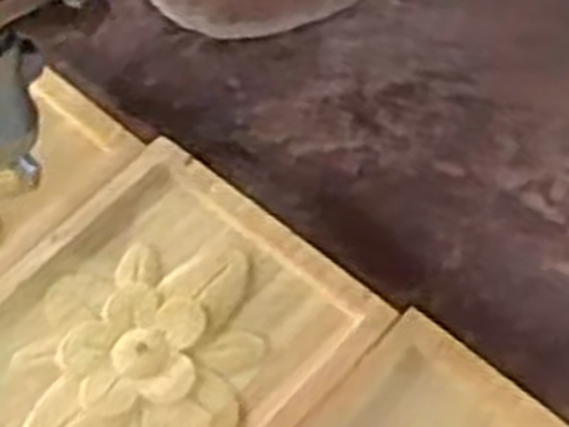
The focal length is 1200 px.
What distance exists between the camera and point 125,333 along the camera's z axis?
50.3cm

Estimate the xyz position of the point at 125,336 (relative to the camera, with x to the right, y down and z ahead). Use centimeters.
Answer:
(-6.6, 5.1, 50.2)

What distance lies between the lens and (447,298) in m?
0.545

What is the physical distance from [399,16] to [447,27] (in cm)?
2.5

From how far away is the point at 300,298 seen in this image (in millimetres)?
521

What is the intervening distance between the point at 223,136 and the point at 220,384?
0.450 ft

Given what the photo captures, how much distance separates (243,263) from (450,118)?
0.455ft

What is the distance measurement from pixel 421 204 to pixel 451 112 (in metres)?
0.058

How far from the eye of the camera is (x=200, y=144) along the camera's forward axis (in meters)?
0.576

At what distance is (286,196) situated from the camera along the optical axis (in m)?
0.567

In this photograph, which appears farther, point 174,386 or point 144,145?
point 144,145

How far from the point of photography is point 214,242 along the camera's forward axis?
1.751 feet

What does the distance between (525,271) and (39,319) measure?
214 millimetres

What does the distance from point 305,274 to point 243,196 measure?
0.147ft

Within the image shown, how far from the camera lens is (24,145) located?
374mm

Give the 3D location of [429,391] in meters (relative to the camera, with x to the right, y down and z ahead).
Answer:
(0.056, 0.070, 0.504)

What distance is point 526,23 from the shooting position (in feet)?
2.095

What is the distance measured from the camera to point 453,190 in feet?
1.891

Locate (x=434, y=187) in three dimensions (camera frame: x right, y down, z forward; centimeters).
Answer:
(6.8, -1.3, 57.6)
